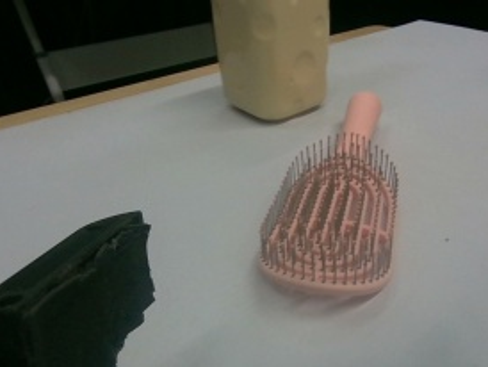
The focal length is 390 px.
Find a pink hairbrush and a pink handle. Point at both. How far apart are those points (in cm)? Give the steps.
Pink hairbrush: pixel (326, 227), depth ≈ 21.8 cm
Pink handle: pixel (364, 107), depth ≈ 32.0 cm
Offset across the image ≈ 10.2 cm
Depth offset = 32.0 − 21.8 = 10.2 cm
Straight-line distance = √(offset across the image² + depth offset²) = √(10.2² + 10.2²) = 14.4 cm
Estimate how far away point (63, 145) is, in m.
0.331
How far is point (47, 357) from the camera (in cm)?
5.9
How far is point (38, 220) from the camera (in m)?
0.249
